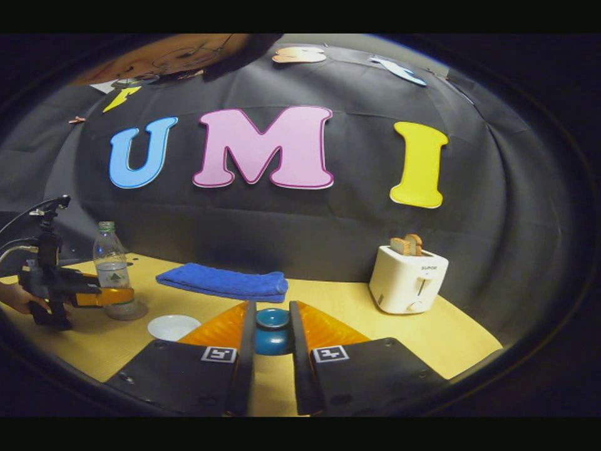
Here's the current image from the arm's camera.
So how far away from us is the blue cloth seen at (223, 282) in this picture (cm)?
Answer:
Approximately 44.6 cm.
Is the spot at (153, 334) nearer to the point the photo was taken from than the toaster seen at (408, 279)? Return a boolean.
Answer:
True
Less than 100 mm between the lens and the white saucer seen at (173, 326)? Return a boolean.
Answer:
False
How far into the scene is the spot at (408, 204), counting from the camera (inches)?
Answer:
Estimated at 18.3 in.
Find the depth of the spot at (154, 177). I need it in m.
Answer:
The depth is 0.450 m.
